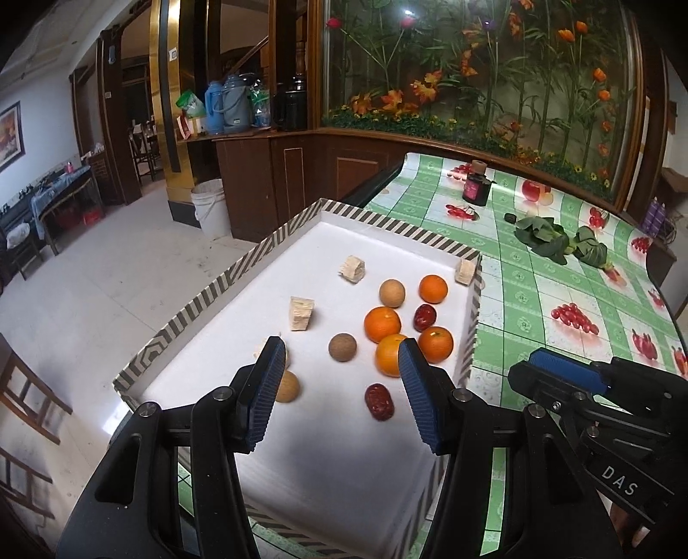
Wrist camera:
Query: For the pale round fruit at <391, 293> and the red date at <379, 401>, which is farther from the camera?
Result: the pale round fruit
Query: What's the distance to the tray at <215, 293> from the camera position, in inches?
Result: 8.6 inches
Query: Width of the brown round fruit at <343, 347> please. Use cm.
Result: 2.3 centimeters
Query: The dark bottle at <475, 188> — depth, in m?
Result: 0.475 meters
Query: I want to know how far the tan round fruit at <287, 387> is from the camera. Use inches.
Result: 6.9 inches
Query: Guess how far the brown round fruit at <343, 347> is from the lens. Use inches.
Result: 8.0 inches
